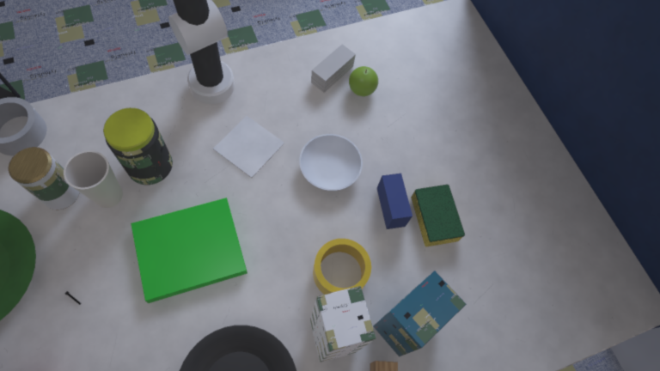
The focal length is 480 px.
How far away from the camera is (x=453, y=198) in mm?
888

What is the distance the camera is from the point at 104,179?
77.1 cm

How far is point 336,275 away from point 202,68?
45.9 centimetres

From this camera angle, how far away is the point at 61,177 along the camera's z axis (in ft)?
2.613

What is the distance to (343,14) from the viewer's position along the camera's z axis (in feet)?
7.699

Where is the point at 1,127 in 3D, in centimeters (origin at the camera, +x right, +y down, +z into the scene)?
(-63.5, -11.2, 91.1)

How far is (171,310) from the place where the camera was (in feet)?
2.618

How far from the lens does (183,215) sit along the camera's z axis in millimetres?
845

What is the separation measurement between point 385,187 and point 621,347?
4.593ft

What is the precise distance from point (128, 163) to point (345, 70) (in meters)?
0.478

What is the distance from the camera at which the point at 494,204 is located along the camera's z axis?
0.930 m

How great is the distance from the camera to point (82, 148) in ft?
2.978

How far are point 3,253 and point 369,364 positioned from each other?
0.653m

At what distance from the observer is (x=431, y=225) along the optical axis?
33.94 inches

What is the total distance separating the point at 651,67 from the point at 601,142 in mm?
175

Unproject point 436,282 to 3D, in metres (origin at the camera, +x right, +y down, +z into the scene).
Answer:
(0.158, 0.144, 0.703)

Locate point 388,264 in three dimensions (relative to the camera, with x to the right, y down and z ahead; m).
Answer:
(0.105, 0.143, 0.863)
